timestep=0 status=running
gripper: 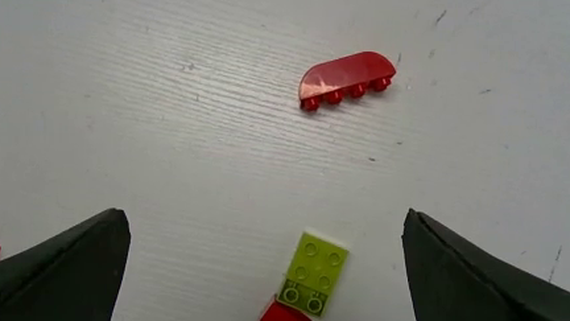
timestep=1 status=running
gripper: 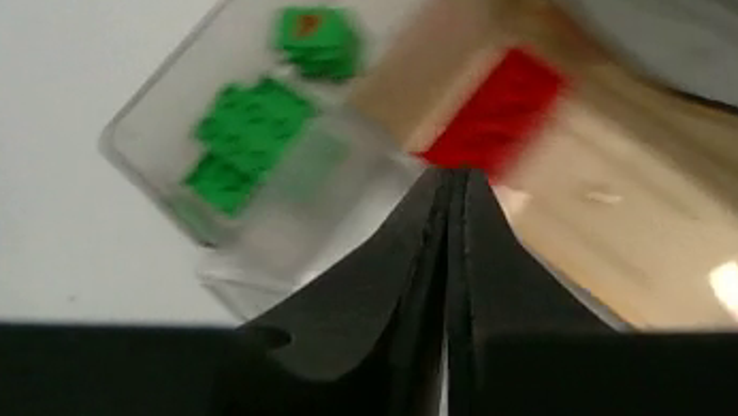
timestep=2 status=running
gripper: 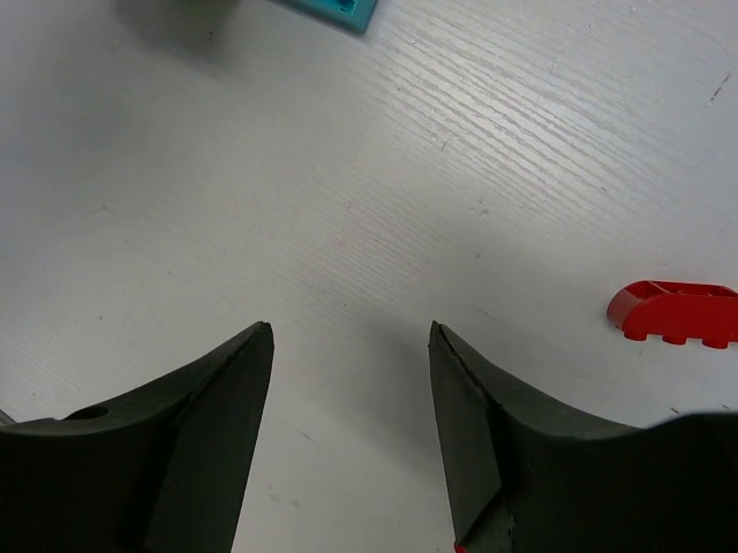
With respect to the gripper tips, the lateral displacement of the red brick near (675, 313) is 0.139 m right.
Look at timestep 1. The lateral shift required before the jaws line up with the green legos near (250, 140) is 0.096 m left.
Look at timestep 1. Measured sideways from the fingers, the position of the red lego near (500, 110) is 0.010 m right.
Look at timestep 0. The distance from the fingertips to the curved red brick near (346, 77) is 0.198 m.
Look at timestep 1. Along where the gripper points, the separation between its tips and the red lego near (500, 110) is 0.120 m.
